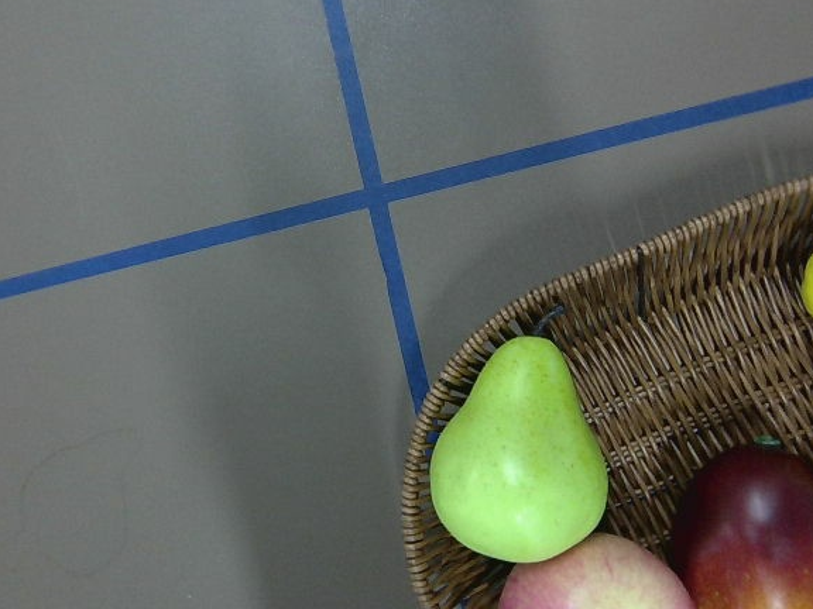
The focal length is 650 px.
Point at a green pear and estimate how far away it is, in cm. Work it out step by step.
Pixel: (520, 454)
Edges: (485, 363), (542, 560)
Size in the image = √((542 - 485)² + (560 - 363)²) = 205 px
Real size ≈ 8.3 cm
Depth = focal length × real size / size in the image = 650 × 8.3 / 205 = 26.3 cm
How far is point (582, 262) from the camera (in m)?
0.344
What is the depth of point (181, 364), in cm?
36.2
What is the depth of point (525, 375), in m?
0.277
